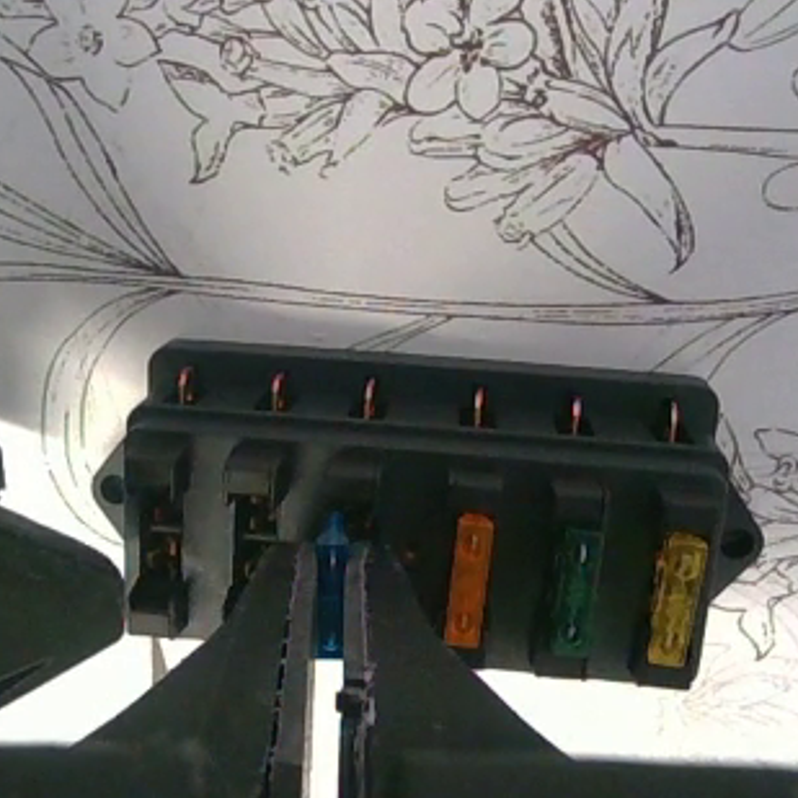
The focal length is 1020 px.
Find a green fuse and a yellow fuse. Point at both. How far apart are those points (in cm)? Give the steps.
Green fuse: at (577, 564), depth ~ 14.5 cm
Yellow fuse: at (680, 569), depth ~ 14.3 cm
Difference in the image plane ~ 1.4 cm
Depth difference = 14.5 - 14.3 = 0.2 cm
Distance = sqrt(difference in the image plane**2 + depth difference**2) = sqrt(1.4**2 + 0.2**2) = 1.4 cm
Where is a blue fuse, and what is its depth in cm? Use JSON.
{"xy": [329, 546], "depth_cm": 13.9}
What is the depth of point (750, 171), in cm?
16.0
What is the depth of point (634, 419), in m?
0.16
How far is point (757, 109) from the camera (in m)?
0.16
